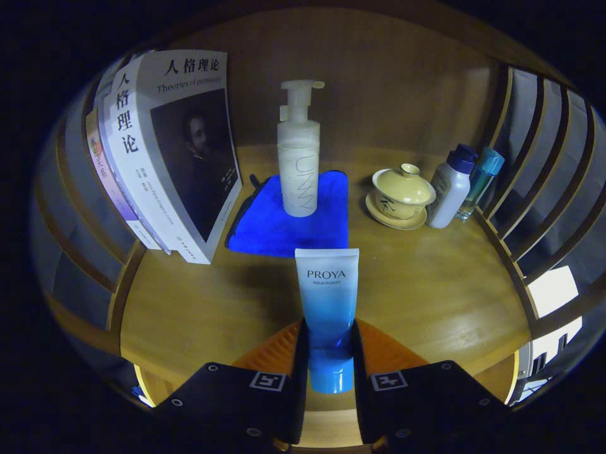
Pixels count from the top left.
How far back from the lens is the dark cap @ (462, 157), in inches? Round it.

around 7 inches

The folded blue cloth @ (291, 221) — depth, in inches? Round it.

around 9 inches

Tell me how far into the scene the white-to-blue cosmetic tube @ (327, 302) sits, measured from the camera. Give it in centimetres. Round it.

around 11 centimetres

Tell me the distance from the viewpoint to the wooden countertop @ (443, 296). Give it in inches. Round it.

around 7 inches

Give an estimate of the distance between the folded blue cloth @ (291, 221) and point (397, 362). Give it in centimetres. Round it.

around 20 centimetres

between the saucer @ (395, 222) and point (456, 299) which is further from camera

the saucer @ (395, 222)

